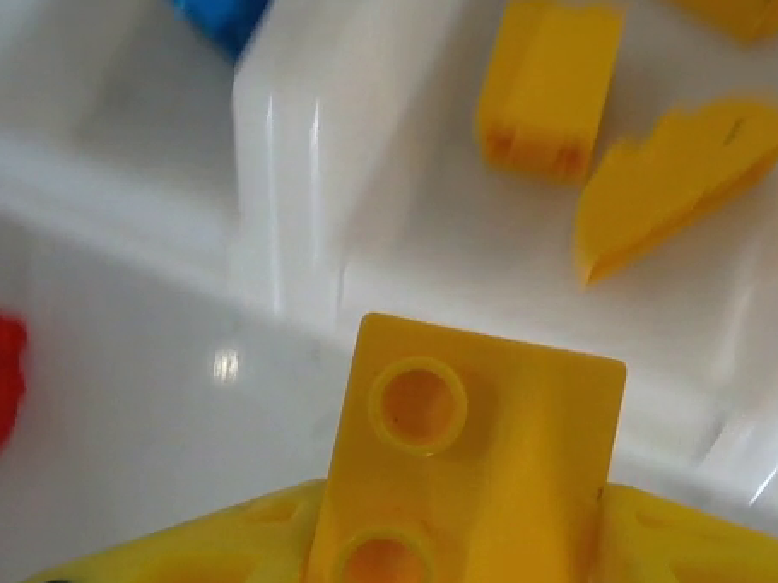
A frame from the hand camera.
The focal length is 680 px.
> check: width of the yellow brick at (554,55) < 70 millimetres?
Yes.
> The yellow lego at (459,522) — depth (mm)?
71 millimetres.
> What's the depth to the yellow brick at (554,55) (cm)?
17.6 centimetres.
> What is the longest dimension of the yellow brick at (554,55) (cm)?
4.7 centimetres.
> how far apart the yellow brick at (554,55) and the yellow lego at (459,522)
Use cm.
13.5 centimetres.
